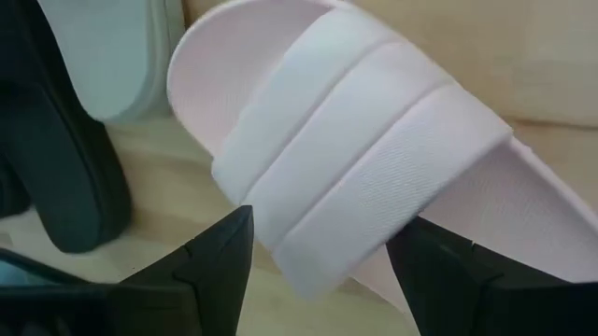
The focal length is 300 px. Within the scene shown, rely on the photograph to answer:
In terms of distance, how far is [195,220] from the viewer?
203 millimetres

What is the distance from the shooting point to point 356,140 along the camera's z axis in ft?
0.343

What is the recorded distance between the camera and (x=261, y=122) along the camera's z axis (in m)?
0.127

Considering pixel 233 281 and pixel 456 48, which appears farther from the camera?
pixel 456 48

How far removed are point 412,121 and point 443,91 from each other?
0.014 metres

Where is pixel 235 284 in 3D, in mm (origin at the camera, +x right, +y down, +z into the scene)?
(-17, 32, 83)

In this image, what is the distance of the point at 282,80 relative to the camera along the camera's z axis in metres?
0.122

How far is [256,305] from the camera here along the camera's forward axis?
204mm

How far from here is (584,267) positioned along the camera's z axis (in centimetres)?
12.6

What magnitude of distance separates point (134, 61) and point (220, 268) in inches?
6.04

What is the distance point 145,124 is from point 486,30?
197 millimetres

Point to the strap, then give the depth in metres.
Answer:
[375, 177], 0.100 metres

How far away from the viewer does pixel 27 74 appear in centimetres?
18.9

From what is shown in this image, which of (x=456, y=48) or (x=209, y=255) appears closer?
(x=209, y=255)

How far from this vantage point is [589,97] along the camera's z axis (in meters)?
0.128

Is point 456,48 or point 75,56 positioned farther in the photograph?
point 75,56

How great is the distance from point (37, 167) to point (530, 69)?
1.016 feet

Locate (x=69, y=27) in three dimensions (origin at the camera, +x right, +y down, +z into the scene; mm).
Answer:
(-143, -88, 188)
